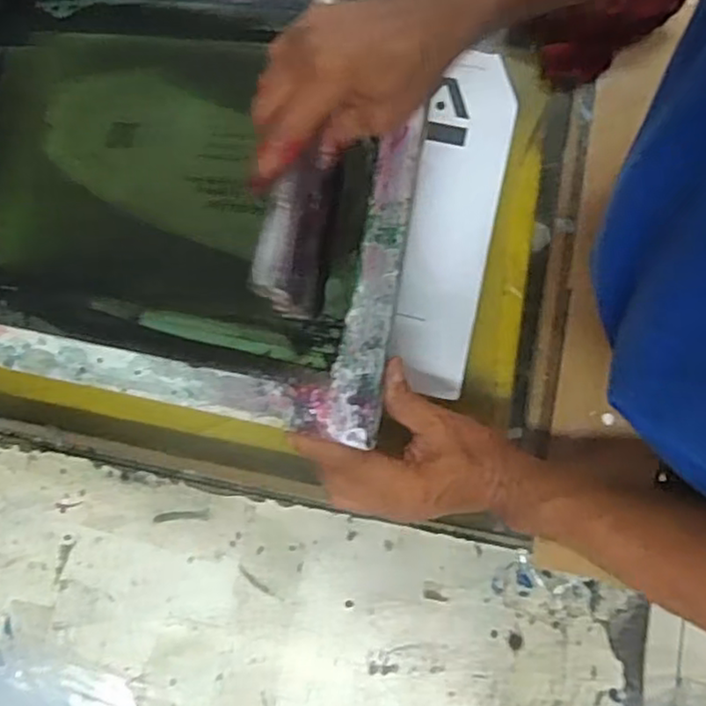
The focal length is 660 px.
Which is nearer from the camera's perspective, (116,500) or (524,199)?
(116,500)

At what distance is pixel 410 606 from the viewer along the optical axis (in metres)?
0.51

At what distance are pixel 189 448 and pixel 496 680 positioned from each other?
0.27 metres

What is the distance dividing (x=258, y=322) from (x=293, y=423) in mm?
90

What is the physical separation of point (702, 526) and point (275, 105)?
33.8 cm

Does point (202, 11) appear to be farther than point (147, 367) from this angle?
Yes

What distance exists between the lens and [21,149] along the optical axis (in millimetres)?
529

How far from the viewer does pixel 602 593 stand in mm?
496

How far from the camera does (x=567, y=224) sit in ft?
1.73

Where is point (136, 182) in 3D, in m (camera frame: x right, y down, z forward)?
(-0.173, -0.137, 0.511)

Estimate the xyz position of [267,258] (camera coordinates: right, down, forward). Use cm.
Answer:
(-4.8, -5.4, 36.7)

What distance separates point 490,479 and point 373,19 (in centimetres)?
29.7

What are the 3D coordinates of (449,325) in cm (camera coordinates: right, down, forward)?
(7.5, -2.4, 52.1)

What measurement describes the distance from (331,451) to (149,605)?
7.42 inches

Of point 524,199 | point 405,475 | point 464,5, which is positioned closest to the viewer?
point 464,5

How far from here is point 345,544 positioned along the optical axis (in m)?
0.51

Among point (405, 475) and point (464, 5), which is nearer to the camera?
point (464, 5)

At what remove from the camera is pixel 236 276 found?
0.49 metres

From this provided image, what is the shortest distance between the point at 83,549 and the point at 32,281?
0.676 ft

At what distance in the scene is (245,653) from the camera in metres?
0.51

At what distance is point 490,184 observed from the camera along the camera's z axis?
536mm

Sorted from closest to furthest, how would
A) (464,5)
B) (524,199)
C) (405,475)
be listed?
(464,5) → (405,475) → (524,199)

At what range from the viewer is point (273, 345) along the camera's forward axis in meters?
0.48
